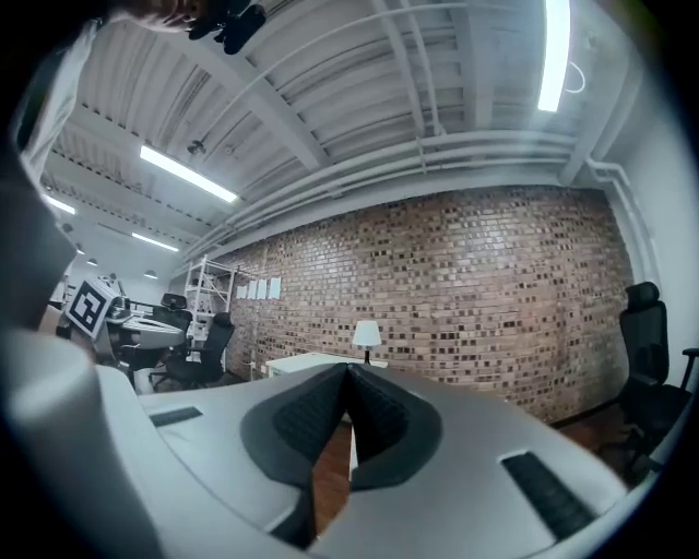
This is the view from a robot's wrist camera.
Which is nearer to the camera, would you say: point [446, 142] or point [223, 347]?

point [446, 142]

How far back from the lens is point [339, 280]? In m, please. No need to be exact.

1.7

Distance of point [394, 272] from the lens? In m, please. No need to be exact.

1.4

Depth check: which is nearer the camera, point [305, 241] or point [374, 223]?

point [374, 223]

